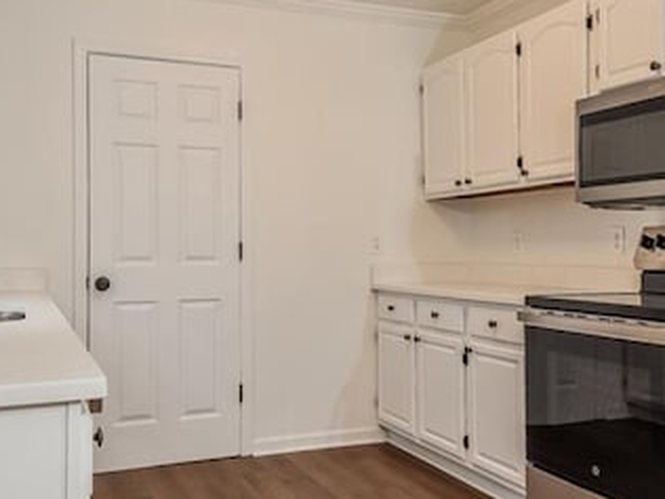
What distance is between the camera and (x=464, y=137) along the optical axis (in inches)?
150

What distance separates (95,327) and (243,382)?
830 millimetres

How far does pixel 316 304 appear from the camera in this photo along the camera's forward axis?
403 centimetres

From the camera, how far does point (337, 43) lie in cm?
411

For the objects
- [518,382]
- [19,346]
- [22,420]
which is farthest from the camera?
[518,382]

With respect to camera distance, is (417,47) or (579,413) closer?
(579,413)

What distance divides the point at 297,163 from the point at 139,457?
178 cm

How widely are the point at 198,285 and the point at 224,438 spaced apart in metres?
0.83

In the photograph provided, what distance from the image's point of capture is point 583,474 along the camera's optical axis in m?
2.56

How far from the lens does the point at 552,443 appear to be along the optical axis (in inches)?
107

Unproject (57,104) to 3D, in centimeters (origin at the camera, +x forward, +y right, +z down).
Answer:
(348, -135, -71)

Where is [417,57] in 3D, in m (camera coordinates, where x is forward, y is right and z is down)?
(4.31, 0.50, -1.14)

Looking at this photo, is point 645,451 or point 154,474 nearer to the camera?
point 645,451

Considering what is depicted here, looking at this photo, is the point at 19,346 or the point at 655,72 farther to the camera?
the point at 655,72

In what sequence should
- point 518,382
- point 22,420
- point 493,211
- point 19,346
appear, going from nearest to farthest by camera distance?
1. point 22,420
2. point 19,346
3. point 518,382
4. point 493,211

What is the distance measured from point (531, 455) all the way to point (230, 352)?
1.69 m

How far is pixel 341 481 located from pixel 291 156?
174 centimetres

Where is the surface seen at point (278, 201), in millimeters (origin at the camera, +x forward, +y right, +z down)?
(3957, -299, -266)

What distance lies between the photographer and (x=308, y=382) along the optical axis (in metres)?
4.01

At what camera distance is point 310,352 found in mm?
4016

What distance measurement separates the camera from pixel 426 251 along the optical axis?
4292 millimetres

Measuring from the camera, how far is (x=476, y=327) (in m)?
3.19

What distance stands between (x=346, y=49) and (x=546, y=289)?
1751 millimetres
